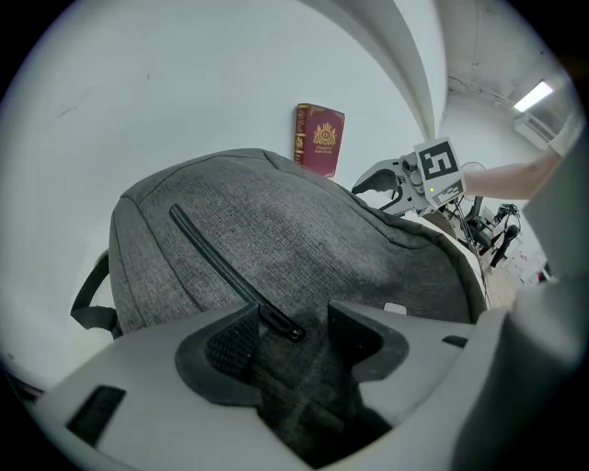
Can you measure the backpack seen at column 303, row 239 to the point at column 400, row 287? Best guess: 11.3 cm.
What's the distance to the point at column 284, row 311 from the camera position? I'd estimate 9.4 cm.
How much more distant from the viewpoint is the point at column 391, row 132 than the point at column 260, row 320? It's 61.6 cm deeper.
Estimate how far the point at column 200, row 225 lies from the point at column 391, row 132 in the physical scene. Around 117.4 cm.
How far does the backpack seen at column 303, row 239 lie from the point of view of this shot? It's roughly 11.5 cm from the lens.
